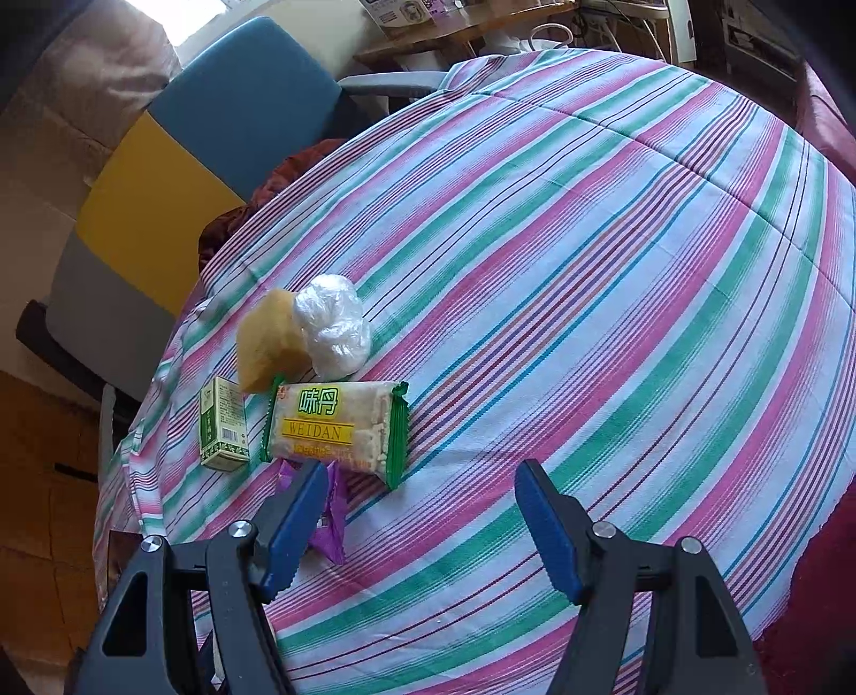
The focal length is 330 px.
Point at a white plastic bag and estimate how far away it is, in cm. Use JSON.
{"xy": [328, 307], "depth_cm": 19.5}
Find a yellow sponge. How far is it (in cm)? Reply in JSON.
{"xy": [272, 346], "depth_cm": 20.7}
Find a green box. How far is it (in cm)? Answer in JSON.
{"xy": [224, 449], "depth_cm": 20.5}
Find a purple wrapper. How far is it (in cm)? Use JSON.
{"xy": [328, 539], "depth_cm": 16.1}
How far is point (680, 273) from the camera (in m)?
0.134
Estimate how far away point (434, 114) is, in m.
0.294
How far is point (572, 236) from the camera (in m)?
0.172
